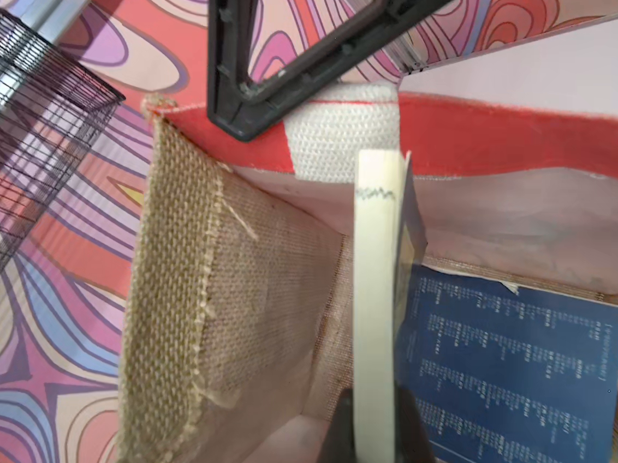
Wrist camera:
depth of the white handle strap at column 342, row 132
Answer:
11.9 cm
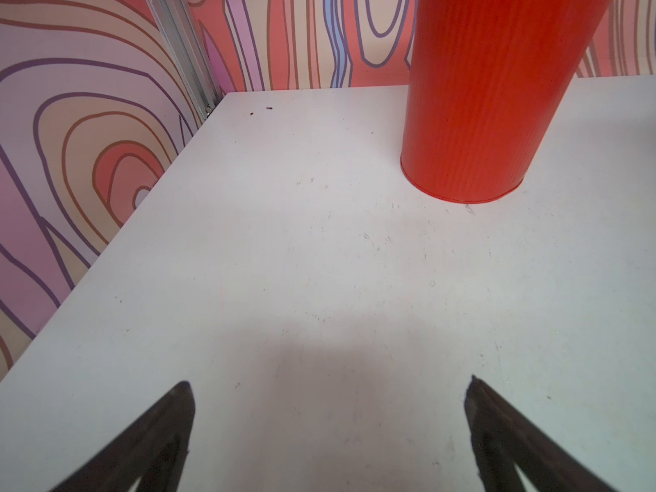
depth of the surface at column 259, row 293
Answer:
19.8 cm
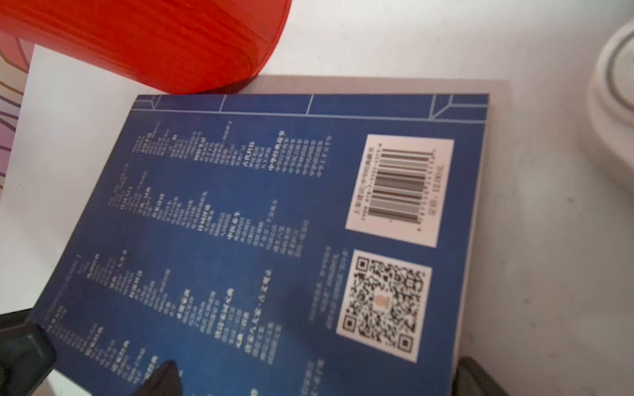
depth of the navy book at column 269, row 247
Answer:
12.4 cm
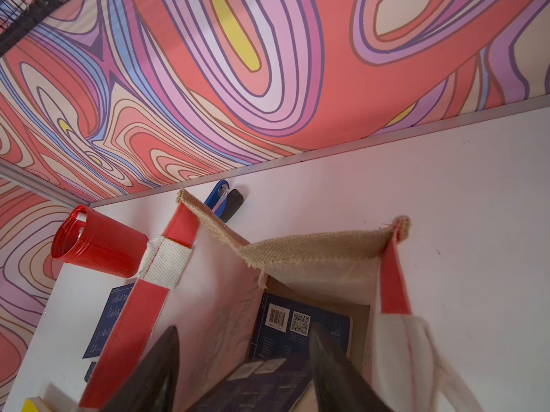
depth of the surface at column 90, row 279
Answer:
55.5 cm
